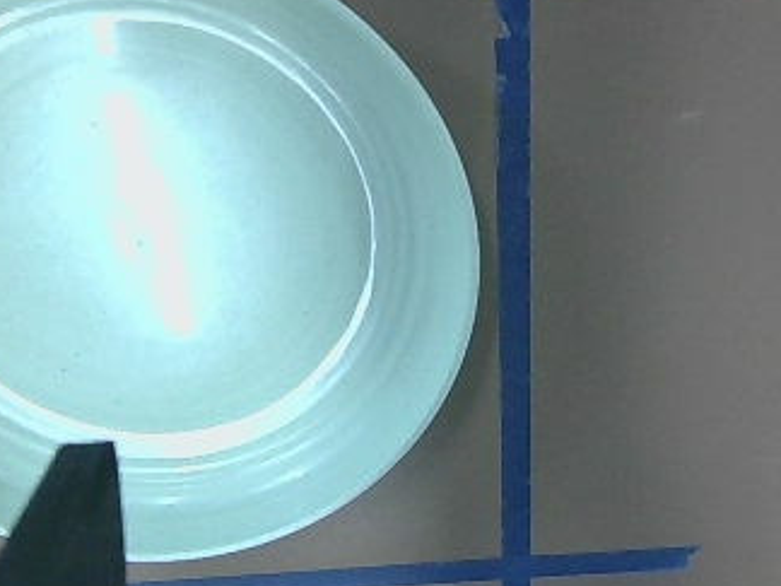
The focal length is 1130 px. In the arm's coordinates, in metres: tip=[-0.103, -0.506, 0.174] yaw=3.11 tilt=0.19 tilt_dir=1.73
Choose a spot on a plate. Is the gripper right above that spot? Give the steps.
Plate: pixel (107, 184)
Spot straight below the gripper: (409, 118)
Error right in the image ~ -0.086 m
Error up in the image ~ -0.023 m
Image right, in the arm's axes = (cos(yaw), sin(yaw)) = (cos(3.11), sin(3.11)) = (-1.000, 0.032)
Image up, in the arm's axes = (-sin(yaw), cos(yaw)) = (-0.032, -1.000)
Move = error right * image right + error up * image up = -0.086 * (-1.000, 0.032) + (-0.023) * (-0.032, -1.000) = (0.087, 0.020) m
Target = tip + move = (-0.103, -0.506) + (0.087, 0.020) = (-0.016, -0.486) m
Distance to move = sqrt(0.087**2 + 0.020**2) = 0.089 m
Lined up (within 0.02 m)? 0.089 >= 0.02, so no
